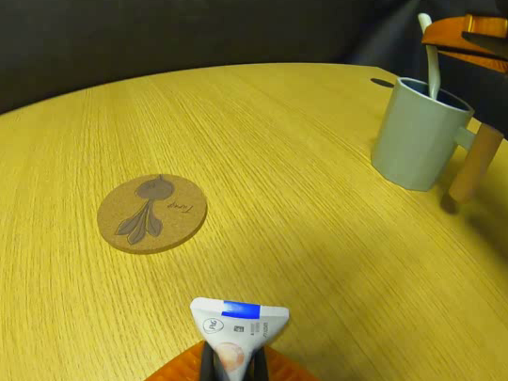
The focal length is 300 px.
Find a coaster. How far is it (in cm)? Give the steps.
Location: (152, 211)
Edge pixels: (97, 220), (206, 206)
Apparent size = sqrt((206 - 97)^2 + (220 - 206)^2) = 110 px
True size: about 8.2 cm
Distance from the camera = focal length * true size / apparent size = 300 * 8.2 / 110 = 22.4 cm
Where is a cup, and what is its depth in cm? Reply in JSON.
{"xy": [424, 121], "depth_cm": 19.3}
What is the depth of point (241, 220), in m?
0.21
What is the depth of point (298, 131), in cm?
31.4
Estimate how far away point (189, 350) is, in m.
0.13
